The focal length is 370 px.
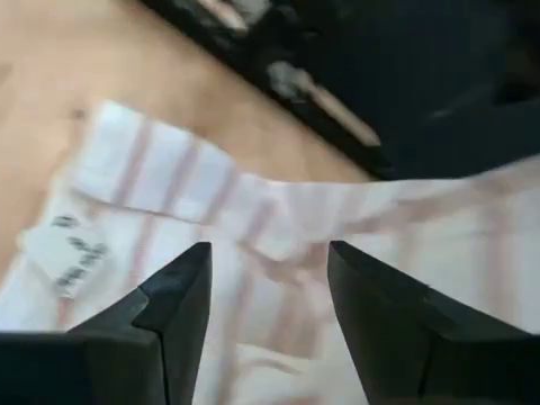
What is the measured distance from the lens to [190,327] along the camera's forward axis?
0.082 meters

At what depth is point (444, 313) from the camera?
0.068 m

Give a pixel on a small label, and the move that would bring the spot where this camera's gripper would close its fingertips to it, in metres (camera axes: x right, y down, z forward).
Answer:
(68,253), offset (-0.107, 0.008, 0.074)

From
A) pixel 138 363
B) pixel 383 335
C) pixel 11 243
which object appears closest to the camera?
pixel 138 363

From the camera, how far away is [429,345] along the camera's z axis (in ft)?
0.207

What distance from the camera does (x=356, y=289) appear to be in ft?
0.290

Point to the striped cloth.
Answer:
(246, 214)

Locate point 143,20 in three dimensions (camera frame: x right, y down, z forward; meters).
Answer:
(-0.133, -0.191, 0.372)

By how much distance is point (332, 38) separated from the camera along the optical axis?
0.457 m

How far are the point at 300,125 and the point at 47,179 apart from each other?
41.8 cm

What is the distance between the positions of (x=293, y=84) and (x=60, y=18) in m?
0.303

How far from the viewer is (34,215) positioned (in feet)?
0.591

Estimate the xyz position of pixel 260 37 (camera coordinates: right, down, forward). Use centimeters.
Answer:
(-1.3, -20.1, 44.5)

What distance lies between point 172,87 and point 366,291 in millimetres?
318

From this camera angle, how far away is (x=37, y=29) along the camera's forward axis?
250 mm

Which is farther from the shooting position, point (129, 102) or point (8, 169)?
point (129, 102)

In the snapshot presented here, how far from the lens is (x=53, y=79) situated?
0.777 ft

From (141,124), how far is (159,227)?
9.1cm

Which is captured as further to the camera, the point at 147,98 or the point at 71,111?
the point at 147,98
